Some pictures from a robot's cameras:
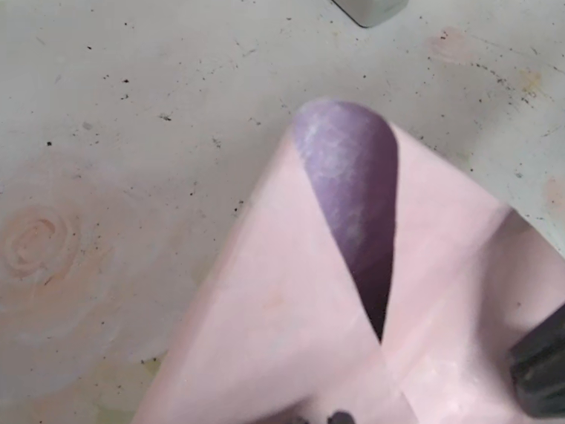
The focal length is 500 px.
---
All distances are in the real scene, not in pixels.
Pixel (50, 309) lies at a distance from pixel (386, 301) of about 17.6 cm.
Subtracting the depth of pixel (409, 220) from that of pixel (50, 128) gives 15.4 cm.
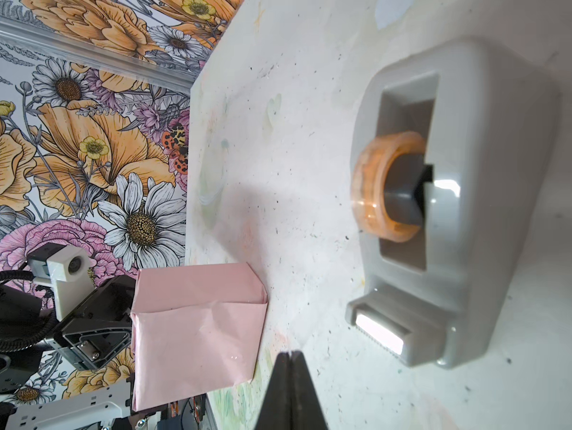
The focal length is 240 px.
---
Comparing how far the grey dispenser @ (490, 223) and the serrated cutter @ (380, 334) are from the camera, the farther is the serrated cutter.
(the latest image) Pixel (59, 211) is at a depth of 69.6 cm.
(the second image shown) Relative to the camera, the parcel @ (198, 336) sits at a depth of 25.9 cm.
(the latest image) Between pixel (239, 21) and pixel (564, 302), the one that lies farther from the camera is pixel (239, 21).
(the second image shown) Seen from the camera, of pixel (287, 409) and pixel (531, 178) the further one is pixel (531, 178).
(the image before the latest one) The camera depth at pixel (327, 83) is 31.0 cm.
